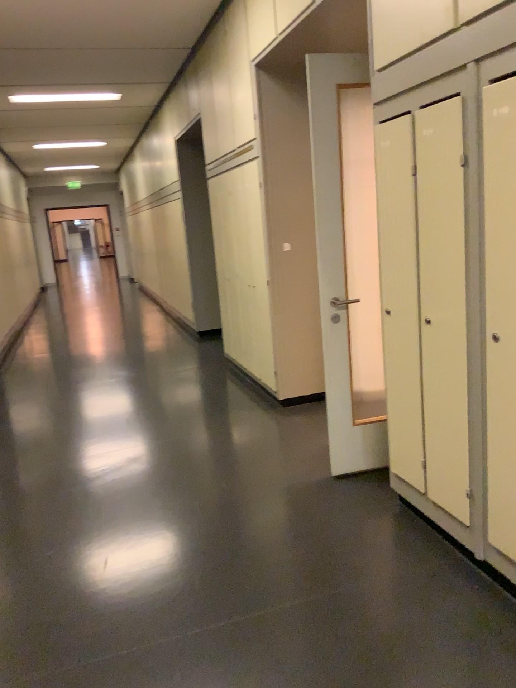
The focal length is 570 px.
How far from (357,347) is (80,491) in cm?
173

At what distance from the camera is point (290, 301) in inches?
166

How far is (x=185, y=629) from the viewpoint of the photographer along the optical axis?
6.73 ft

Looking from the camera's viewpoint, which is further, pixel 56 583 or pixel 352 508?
pixel 352 508

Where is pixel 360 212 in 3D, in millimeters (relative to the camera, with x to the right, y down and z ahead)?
(566, -680, 3129)

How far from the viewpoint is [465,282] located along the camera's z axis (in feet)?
6.51

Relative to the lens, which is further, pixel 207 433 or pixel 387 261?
pixel 207 433

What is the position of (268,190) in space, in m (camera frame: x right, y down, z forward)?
(0.08, -1.02, 4.00)

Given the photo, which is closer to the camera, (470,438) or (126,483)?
(470,438)

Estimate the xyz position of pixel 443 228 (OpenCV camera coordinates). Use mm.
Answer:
(688, -398, 2104)

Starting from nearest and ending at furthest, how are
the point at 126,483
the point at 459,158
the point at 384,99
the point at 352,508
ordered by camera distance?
the point at 459,158 < the point at 384,99 < the point at 352,508 < the point at 126,483

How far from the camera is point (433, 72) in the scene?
6.48 feet

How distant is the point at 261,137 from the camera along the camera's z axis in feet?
12.7

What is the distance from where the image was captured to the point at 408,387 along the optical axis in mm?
2416

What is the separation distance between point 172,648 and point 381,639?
28.1 inches

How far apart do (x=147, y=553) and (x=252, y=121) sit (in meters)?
2.76

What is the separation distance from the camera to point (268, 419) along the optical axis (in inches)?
162

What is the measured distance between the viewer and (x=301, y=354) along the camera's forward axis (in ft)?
14.1

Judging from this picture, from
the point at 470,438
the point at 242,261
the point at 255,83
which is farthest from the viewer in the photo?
the point at 242,261

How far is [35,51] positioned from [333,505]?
445 cm

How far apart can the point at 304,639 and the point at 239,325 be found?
3.11 metres

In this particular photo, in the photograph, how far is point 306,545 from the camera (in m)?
2.51

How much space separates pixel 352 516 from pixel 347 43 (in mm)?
2669
